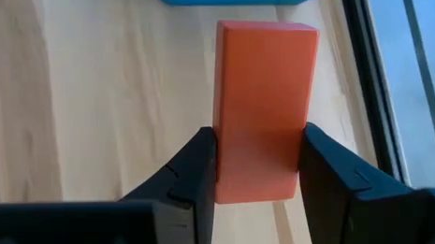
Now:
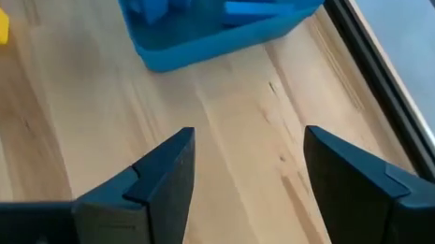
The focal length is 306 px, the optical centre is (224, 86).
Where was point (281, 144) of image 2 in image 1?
hidden
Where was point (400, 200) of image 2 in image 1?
on the gripper
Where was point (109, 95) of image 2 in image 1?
[111, 13]
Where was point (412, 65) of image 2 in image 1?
hidden
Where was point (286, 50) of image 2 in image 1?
[294, 19]
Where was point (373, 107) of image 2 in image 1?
[358, 95]
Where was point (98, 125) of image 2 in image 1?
[93, 40]
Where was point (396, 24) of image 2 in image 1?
hidden
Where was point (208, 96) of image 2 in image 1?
[211, 42]
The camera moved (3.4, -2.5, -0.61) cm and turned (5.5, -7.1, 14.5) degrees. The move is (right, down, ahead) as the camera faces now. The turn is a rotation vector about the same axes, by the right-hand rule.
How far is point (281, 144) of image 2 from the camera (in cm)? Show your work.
Match in image 1: hidden, so can't triangulate
Estimated depth ≈ 30.5 cm
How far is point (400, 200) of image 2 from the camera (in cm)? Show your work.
Match in image 1: it moves with the camera, so can't triangulate
Estimated depth ≈ 5.8 cm
